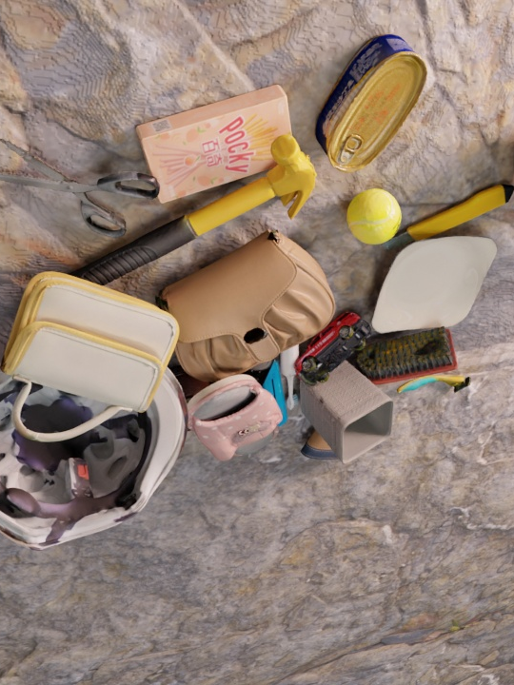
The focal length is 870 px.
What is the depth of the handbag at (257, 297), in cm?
104.4
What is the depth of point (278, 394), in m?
1.229
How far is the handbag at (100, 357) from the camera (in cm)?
93.4
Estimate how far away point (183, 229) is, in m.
0.943
